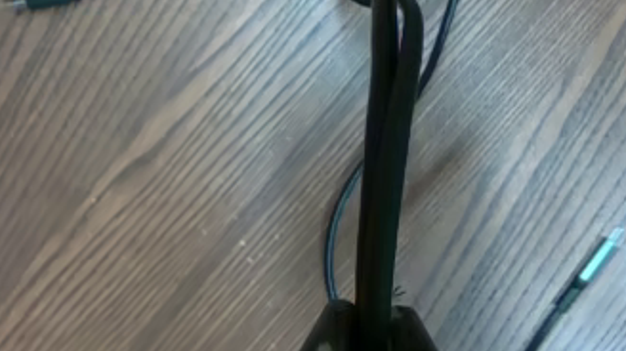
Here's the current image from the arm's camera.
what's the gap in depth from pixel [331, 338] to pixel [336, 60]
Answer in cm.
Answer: ~26.2 centimetres.
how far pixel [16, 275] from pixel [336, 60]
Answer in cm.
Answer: ~22.2 centimetres.
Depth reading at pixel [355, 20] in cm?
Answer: ~33.9 centimetres.
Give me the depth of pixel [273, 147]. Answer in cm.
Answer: ~35.4 centimetres.
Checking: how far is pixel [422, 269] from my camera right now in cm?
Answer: ~35.5 centimetres.
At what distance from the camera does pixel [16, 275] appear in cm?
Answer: ~38.2 centimetres.
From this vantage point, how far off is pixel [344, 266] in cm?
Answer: ~35.9 centimetres.
